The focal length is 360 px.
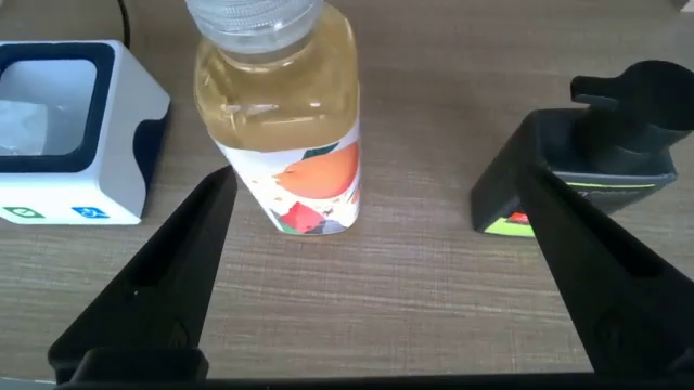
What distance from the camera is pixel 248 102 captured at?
121mm

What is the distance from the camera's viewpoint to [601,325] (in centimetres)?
7.9

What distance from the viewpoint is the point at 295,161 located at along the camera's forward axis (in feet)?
0.463

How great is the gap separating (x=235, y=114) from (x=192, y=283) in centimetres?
6.2

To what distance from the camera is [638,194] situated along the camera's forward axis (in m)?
0.174

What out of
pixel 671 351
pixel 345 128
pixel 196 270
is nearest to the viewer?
pixel 671 351

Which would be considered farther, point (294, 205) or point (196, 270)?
point (294, 205)

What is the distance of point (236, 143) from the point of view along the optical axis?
0.432 feet

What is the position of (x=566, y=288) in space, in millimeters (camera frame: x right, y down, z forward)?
(58, 26, 91)

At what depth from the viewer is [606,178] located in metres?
0.165

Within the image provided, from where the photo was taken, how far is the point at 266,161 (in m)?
0.140

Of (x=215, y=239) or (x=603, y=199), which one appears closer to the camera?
(x=215, y=239)

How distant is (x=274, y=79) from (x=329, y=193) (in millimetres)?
71

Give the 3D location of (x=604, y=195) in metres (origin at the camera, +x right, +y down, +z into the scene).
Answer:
(0.132, 0.002, 0.176)

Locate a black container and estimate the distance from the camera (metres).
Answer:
(591, 163), 0.164 metres

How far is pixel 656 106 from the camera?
137mm

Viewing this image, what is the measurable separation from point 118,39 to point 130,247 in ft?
0.648

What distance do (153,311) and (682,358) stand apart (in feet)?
0.320
